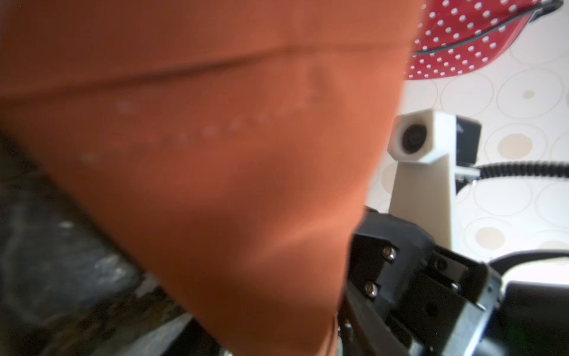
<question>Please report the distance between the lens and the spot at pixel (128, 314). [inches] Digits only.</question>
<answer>2.3</answer>
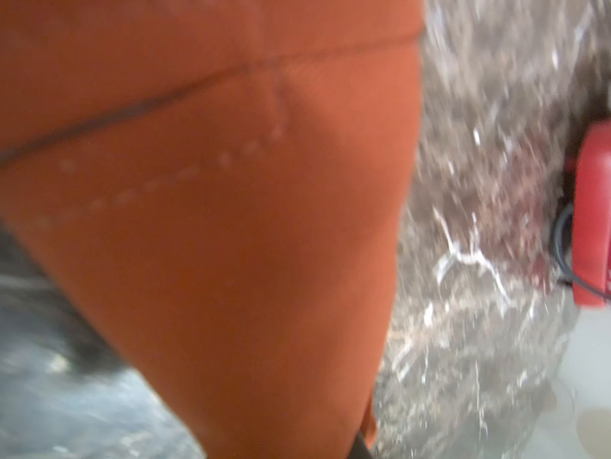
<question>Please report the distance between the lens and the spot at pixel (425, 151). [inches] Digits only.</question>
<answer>6.2</answer>
